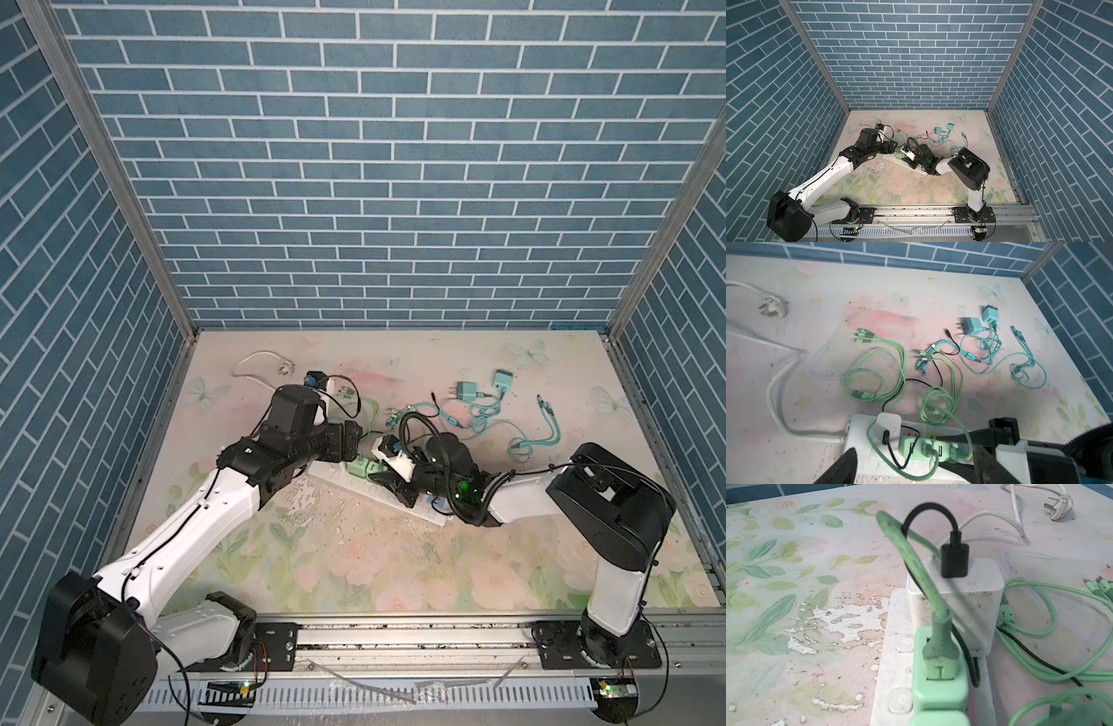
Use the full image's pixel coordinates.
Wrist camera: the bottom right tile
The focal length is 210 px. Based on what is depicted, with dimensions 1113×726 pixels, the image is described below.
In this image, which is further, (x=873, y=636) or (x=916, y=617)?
(x=873, y=636)

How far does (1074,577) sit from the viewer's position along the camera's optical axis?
0.822 feet

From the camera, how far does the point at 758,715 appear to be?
6.54 inches

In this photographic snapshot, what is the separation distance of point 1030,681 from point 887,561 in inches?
8.25

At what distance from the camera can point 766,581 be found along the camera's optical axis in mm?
270

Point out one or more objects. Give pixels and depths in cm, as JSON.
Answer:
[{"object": "white power strip", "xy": [888, 650], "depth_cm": 16.7}, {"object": "white charger", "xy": [956, 594], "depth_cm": 11.7}]

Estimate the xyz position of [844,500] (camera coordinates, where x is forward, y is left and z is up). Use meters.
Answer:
(0.413, 0.133, 0.173)

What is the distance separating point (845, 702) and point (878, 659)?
41mm

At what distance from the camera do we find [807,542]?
1.063ft

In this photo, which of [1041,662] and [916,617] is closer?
[916,617]

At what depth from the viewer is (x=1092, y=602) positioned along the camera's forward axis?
0.223 metres

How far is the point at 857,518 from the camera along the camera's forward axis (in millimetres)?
367

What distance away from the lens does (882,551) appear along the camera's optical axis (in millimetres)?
301

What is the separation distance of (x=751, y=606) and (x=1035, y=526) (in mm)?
388

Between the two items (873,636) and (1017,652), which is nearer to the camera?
(1017,652)

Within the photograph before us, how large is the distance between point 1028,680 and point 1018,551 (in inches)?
7.10

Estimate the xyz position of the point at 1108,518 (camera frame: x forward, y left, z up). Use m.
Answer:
(0.342, -0.315, 0.135)

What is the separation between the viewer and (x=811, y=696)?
0.569 feet
